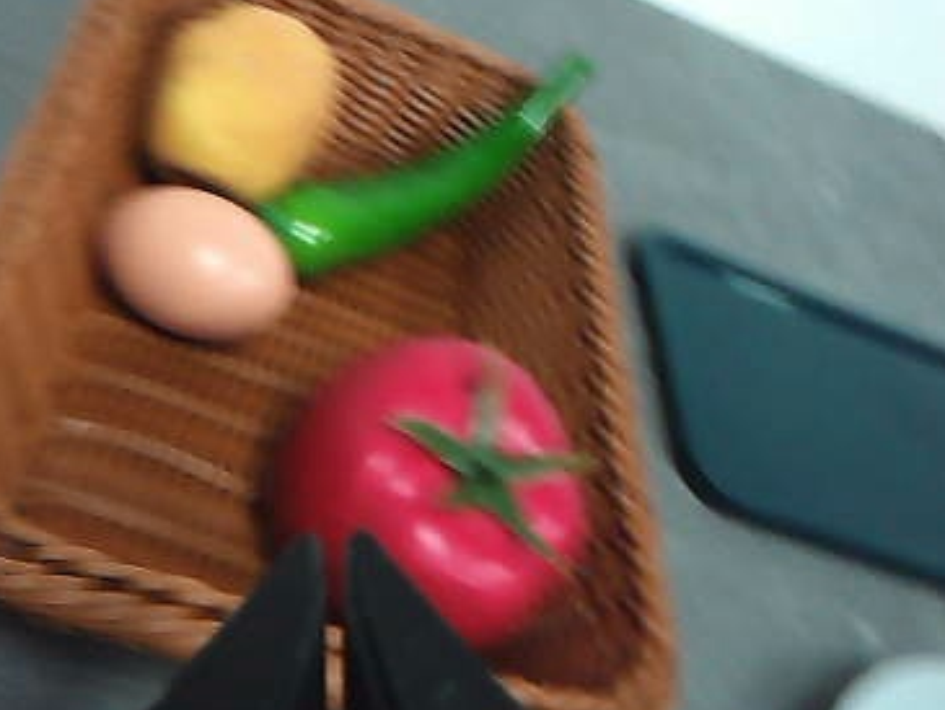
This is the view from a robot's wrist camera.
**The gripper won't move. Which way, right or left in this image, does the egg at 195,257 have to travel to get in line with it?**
Right.

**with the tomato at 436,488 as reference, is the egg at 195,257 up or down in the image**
Up.

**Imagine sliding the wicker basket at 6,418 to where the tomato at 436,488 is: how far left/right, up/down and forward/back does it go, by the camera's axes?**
Right: 10.8cm; down: 1.5cm; back: 1.4cm.

